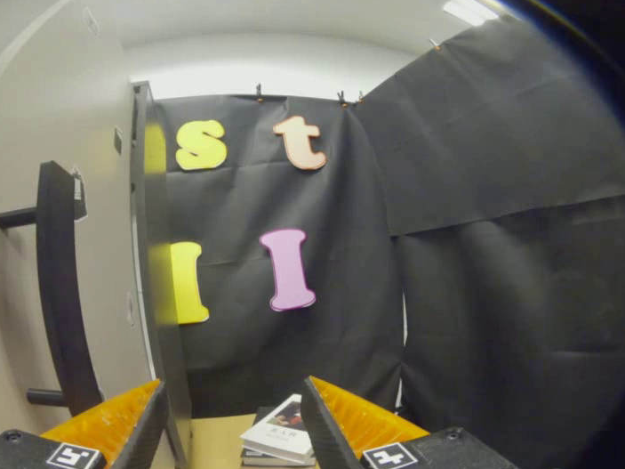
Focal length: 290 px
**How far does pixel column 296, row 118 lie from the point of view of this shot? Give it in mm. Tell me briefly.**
1070 millimetres.

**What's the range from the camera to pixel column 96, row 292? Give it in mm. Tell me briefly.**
The camera is 204 millimetres from pixel column 96, row 292.

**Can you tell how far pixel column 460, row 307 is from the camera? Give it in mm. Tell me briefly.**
Its depth is about 768 millimetres.

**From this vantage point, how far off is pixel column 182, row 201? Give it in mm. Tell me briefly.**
Depth: 903 millimetres.

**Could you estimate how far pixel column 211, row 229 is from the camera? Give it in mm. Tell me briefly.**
Roughly 920 millimetres from the viewpoint.

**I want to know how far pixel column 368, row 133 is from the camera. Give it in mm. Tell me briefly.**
That's 1074 millimetres.

